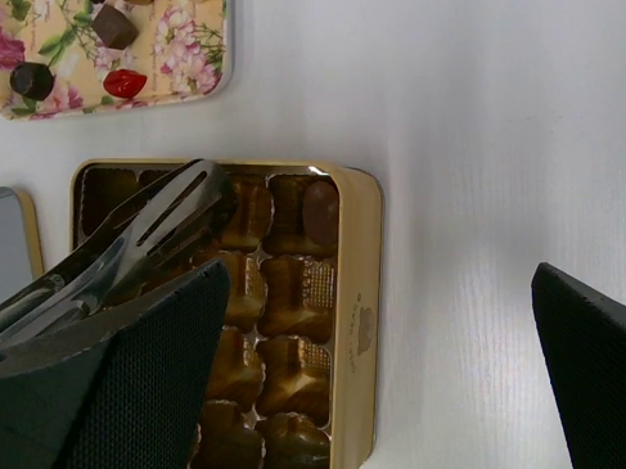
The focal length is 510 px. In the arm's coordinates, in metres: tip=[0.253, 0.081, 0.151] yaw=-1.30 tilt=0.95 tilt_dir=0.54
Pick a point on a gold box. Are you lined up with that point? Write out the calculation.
Gold box: pixel (104, 183)
Where the gripper would land if lowered straight down: (469, 254)
Gap right in the image ≈ -0.215 m
Gap up in the image ≈ 0.040 m
Image right, in the arm's axes = (cos(yaw), sin(yaw)) = (cos(-1.30), sin(-1.30)) = (0.267, -0.964)
Image up, in the arm's axes = (-sin(yaw), cos(yaw)) = (0.964, 0.267)
Move = gap right × image right + gap up × image up = -0.215 × (0.267, -0.964) + 0.040 × (0.964, 0.267) = (-0.019, 0.218) m
New position = tip + move = (0.253, 0.081) + (-0.019, 0.218) = (0.234, 0.299) m
Length of the move = √((-0.019)² + 0.218²) = 0.219 m
Lined up (within 0.02 m)? 0.219 ≥ 0.02, so no
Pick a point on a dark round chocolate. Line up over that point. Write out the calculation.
Dark round chocolate: pixel (32, 80)
Where the gripper would land if lowered straight down: (469, 254)
Gap right in the image ≈ -0.318 m
Gap up in the image ≈ 0.121 m
Image right, in the arm's axes = (cos(yaw), sin(yaw)) = (cos(-1.30), sin(-1.30)) = (0.267, -0.964)
Image up, in the arm's axes = (-sin(yaw), cos(yaw)) = (0.964, 0.267)
Move = gap right × image right + gap up × image up = -0.318 × (0.267, -0.964) + 0.121 × (0.964, 0.267) = (0.032, 0.339) m
New position = tip + move = (0.253, 0.081) + (0.032, 0.339) = (0.285, 0.420) m
Length of the move = √(0.032² + 0.339²) = 0.341 m
Already lined up (within 0.02 m)? 0.341 ≥ 0.02, so no
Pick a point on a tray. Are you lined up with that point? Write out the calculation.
Tray: pixel (41, 18)
Where the gripper would land if lowered straight down: (469, 254)
Gap right in the image ≈ -0.326 m
Gap up in the image ≈ 0.172 m
Image right, in the arm's axes = (cos(yaw), sin(yaw)) = (cos(-1.30), sin(-1.30)) = (0.267, -0.964)
Image up, in the arm's axes = (-sin(yaw), cos(yaw)) = (0.964, 0.267)
Move = gap right × image right + gap up × image up = -0.326 × (0.267, -0.964) + 0.172 × (0.964, 0.267) = (0.079, 0.360) m
New position = tip + move = (0.253, 0.081) + (0.079, 0.360) = (0.332, 0.441) m
Length of the move = √(0.079² + 0.360²) = 0.369 m
Lined up (within 0.02 m)? 0.369 ≥ 0.02, so no
